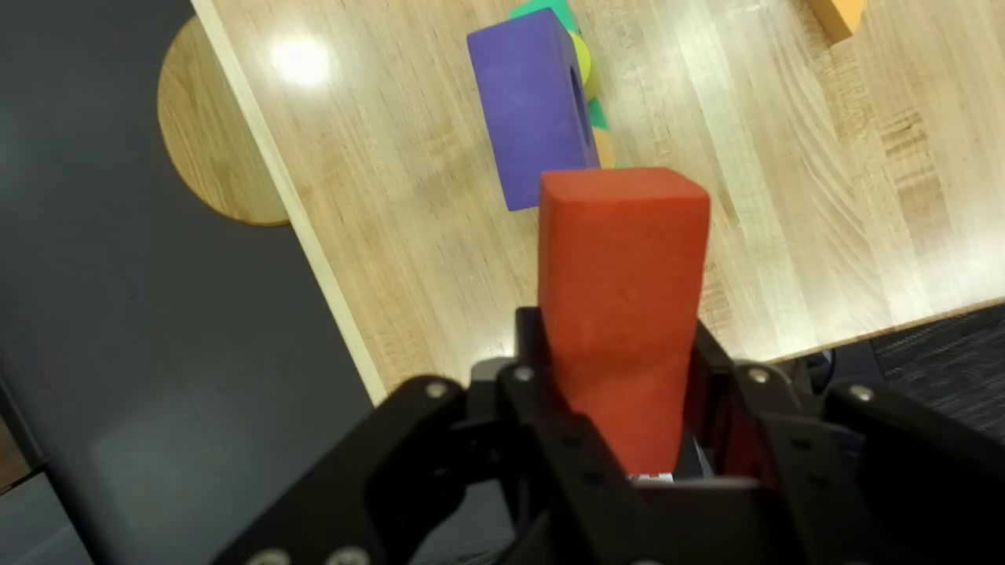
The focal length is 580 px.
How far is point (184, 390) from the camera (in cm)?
192.7
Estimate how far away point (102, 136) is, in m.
1.78
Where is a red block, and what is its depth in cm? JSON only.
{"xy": [624, 259], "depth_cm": 13.1}
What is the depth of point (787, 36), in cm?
40.8
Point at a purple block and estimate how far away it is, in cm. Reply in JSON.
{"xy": [526, 103], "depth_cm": 23.7}
